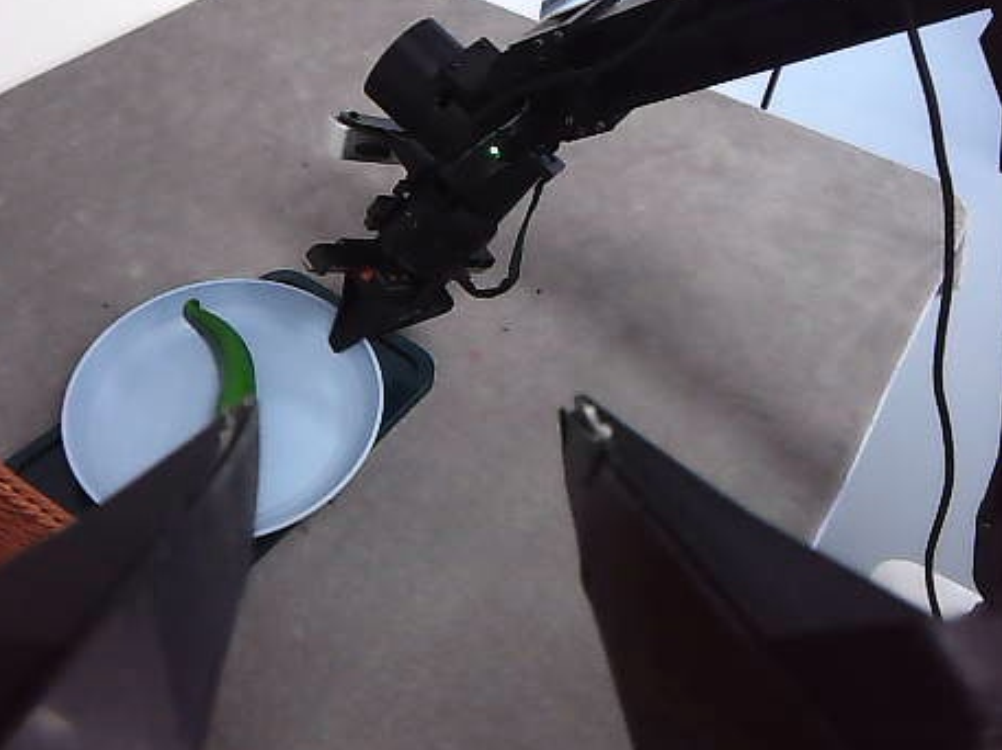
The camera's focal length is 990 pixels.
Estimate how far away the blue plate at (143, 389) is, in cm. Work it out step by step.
Real size ≈ 20.8 cm
Edge pixels: (75, 368), (376, 431)
Size in the image = √((376 - 75)² + (431 - 368)²) = 308 px
Depth = focal length × real size / size in the image = 990 × 20.8 / 308 = 66.9 cm
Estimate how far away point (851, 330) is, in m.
0.770
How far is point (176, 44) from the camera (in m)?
1.028
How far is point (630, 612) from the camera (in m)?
0.105
